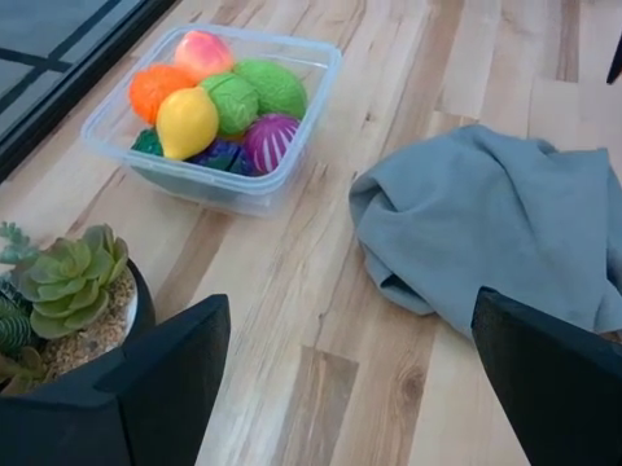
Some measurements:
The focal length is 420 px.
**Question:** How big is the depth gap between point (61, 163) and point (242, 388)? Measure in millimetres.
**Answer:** Estimated 122 millimeters.

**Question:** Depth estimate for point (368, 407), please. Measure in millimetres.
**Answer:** Depth: 263 millimeters.

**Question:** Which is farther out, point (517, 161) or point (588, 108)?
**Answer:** Farther: point (588, 108)

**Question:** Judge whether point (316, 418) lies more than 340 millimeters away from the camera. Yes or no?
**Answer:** no

